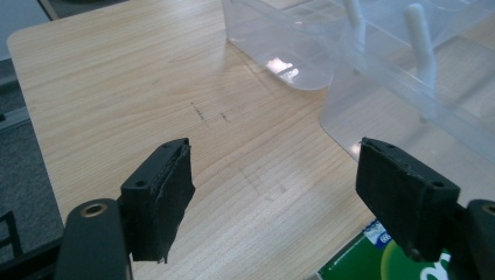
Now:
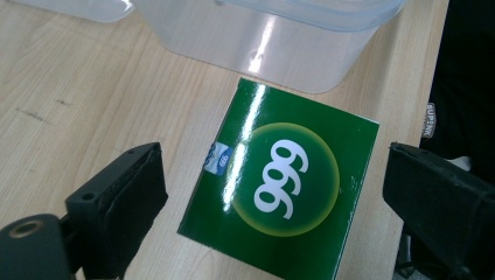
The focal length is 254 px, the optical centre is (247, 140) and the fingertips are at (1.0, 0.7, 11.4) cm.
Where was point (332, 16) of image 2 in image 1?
out of view
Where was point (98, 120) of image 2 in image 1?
[242, 144]
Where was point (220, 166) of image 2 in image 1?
[380, 240]
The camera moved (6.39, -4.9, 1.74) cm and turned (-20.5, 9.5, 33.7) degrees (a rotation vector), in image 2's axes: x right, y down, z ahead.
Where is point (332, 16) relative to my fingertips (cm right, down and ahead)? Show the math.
Match in image 1: out of view, so can't triangulate
Estimated depth: about 11.9 cm
Right of the camera = (x - centre x) * depth / focal length = (332 - 247) * 11.9 / 254 = 4.0 cm
Down from the camera = (y - centre y) * depth / focal length = (16 - 140) * 11.9 / 254 = -5.8 cm
From the fingertips = (right, down, depth) - fingertips = (4.0, -5.8, 11.9) - (1.0, 0.7, 11.4) = (3.0, -6.5, 0.5) cm
If I closed now, would that point be between the fingertips? no
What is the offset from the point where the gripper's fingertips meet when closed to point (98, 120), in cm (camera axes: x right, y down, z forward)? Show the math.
Match in image 1: (242, 144)
Lens distortion: small
Without the rotation = (242, 144) rotated by (20.5, -9.5, -33.7) degrees = (176, 69)
Disparity in x = 176 - 98 = 78 px
Pixels from centre = 176 - 247 = -71 px
Depth = (focal length * move right - pixels from centre * move ahead) / disparity = (254 * 6.39 - (-71) * 1.74) / 78 = (1623.06 - (-123.54)) / 78 = 1746.6 / 78 = 22.4 cm
Right of the camera = (x - centre x) * depth / focal length = (98 - 247) * 22.4 / 254 = -13.1 cm
Down from the camera = (y - centre y) * depth / focal length = (120 - 140) * 22.4 / 254 = -1.8 cm
From the fingertips = (right, down, depth) - fingertips = (-13.1, -1.8, 22.4) - (1.0, 0.7, 11.4) = (-14.1, -2.5, 11.0) cm
If I closed now, would that point be between the fingertips? no
